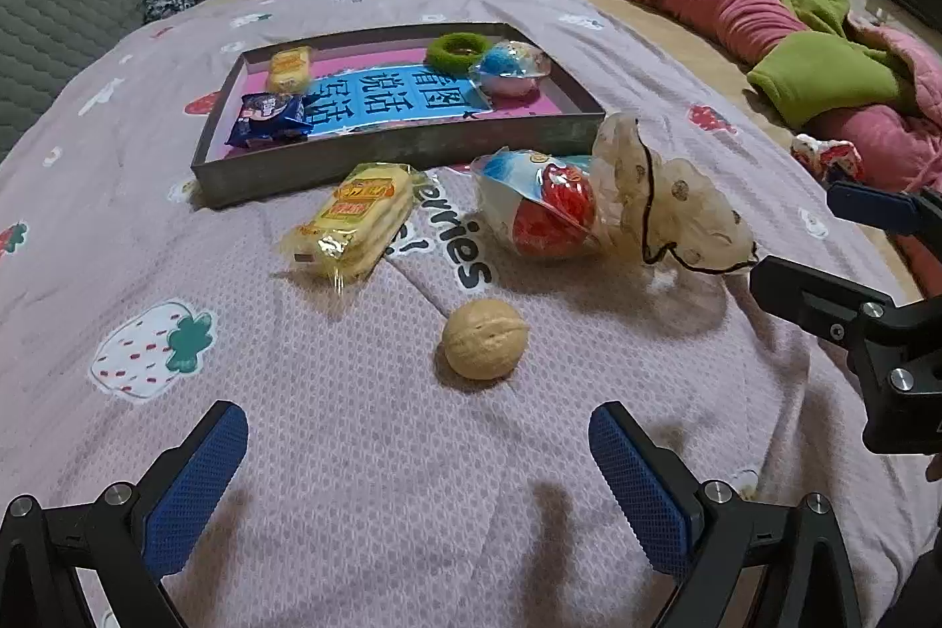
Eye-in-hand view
[request] will need to grip the walnut at pixel (x=485, y=339), how wide is it
[reply] about 3.3 cm
[request] depth check: the walnut at pixel (x=485, y=339) vs the pink strawberry-print bedspread at pixel (x=361, y=529), which is farther
[reply] the walnut
[request] Tell me the distance between the pink strawberry-print bedspread at pixel (x=361, y=529) and the walnut at pixel (x=485, y=339).
[reply] about 8.5 cm
